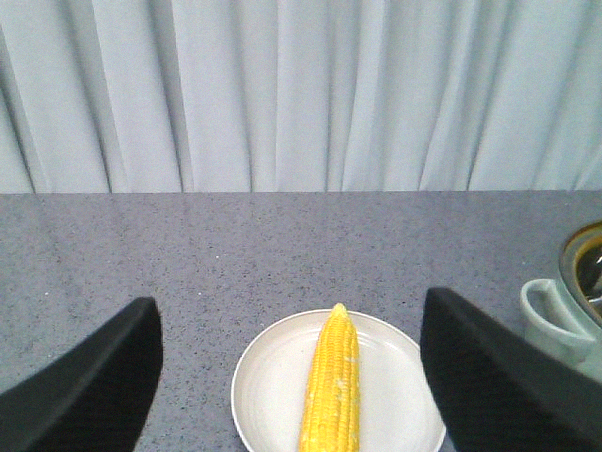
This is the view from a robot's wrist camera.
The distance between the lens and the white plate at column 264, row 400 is 17.4 in.
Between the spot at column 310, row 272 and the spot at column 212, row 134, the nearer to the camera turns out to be the spot at column 310, row 272.
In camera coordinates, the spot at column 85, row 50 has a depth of 26.5 in.
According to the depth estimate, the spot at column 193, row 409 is 17.5 in from the camera.
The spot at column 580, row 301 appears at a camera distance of 15.1 in.
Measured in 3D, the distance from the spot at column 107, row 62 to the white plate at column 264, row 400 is 19.9 in.
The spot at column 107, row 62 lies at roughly 26.1 in from the camera.
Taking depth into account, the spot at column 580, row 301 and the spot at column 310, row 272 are 12.0 in apart.
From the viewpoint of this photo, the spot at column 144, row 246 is 26.0 in away.
